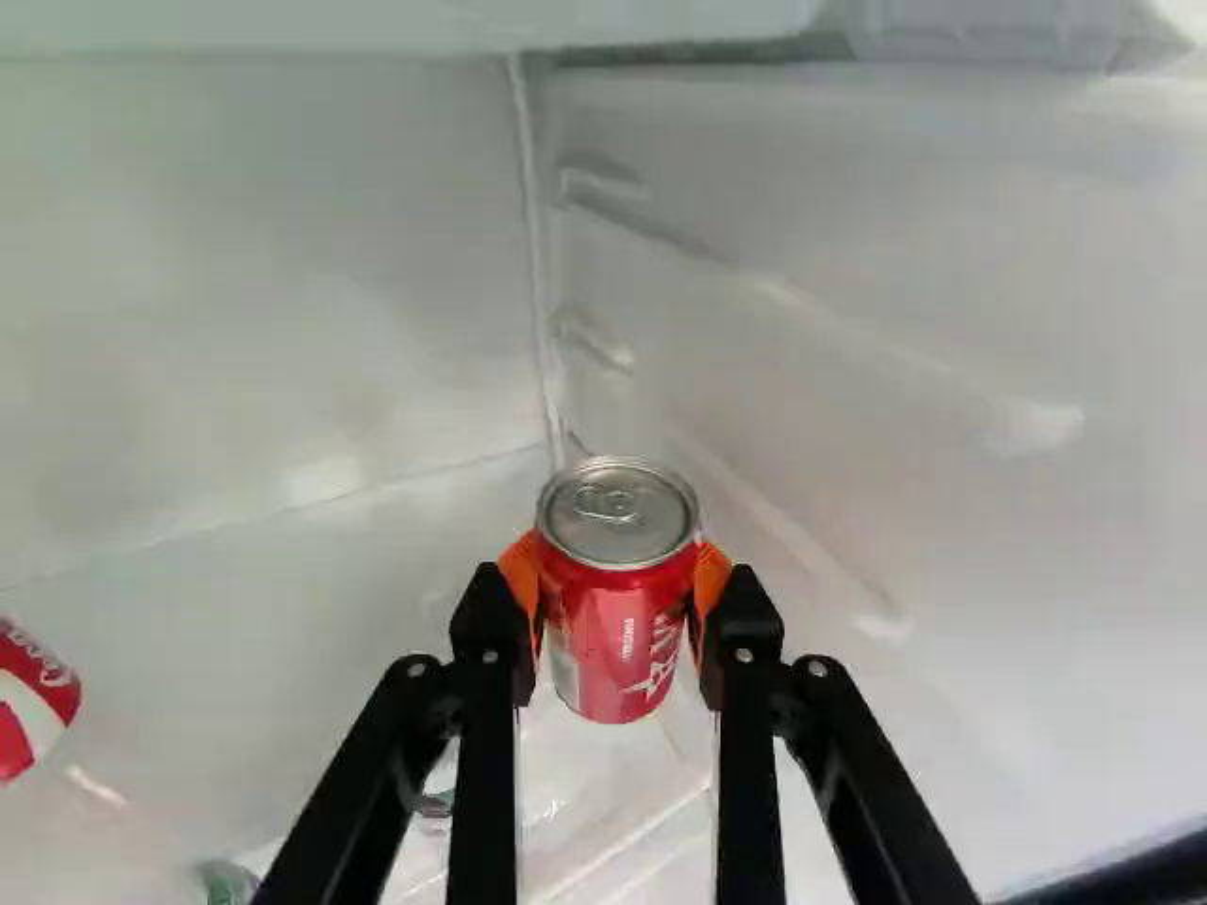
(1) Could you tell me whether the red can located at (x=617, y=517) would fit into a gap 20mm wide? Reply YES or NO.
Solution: NO.
